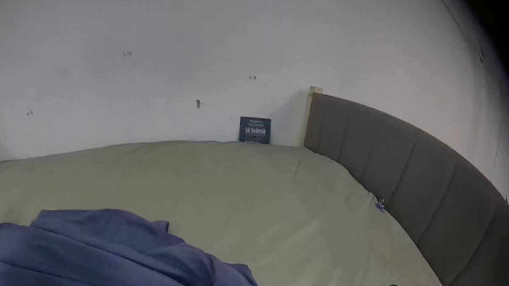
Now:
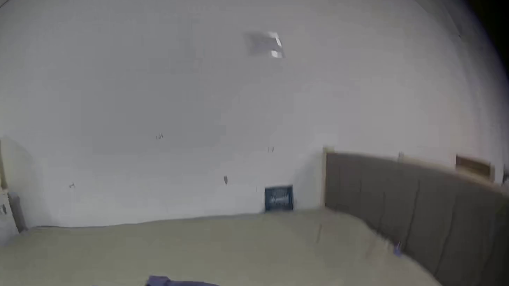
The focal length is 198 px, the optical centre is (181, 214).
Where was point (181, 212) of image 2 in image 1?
[146, 136]
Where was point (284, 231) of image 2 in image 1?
[258, 163]
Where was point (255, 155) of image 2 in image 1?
[234, 80]
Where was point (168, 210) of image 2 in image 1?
[132, 134]
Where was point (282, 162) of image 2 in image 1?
[263, 93]
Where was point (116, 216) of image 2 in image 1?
[75, 142]
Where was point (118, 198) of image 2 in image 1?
[78, 122]
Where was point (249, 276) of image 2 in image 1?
[215, 205]
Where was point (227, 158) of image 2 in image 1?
[202, 80]
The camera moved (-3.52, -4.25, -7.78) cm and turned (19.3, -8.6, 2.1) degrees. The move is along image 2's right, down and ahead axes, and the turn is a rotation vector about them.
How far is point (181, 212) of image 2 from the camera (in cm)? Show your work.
Same point in image 1: (146, 136)
Lens distortion: small
With the camera's turn undone = (146, 136) rotated by (-19.3, 8.6, -2.1) degrees = (176, 208)
Disparity in x = 176 - 181 = -5 px, too small to triangulate
Estimated depth ~ 115.2 cm
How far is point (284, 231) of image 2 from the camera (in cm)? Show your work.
Same point in image 1: (258, 163)
Lens distortion: too large to triangulate
Estimated depth ~ 78.5 cm
